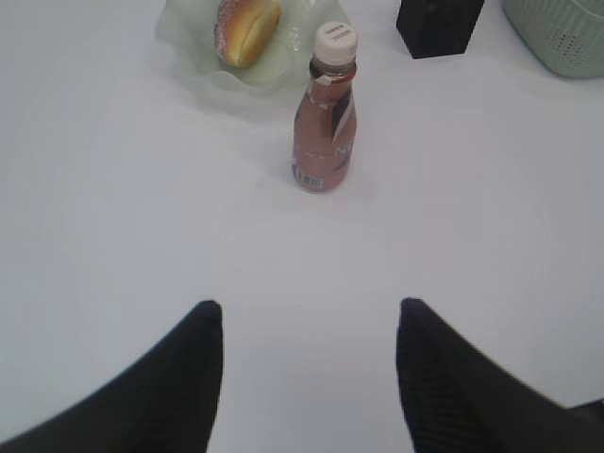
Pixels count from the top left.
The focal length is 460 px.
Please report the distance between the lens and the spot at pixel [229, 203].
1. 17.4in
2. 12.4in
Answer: 1. 17.4in
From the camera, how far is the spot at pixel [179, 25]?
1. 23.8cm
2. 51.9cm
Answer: 2. 51.9cm
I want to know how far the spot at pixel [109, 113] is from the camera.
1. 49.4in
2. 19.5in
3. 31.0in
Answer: 2. 19.5in
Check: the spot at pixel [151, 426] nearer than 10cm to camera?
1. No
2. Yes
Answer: 2. Yes
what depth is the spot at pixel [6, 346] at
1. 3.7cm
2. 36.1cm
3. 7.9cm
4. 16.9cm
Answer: 2. 36.1cm
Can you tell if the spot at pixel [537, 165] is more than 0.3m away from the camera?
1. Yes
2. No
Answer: 1. Yes
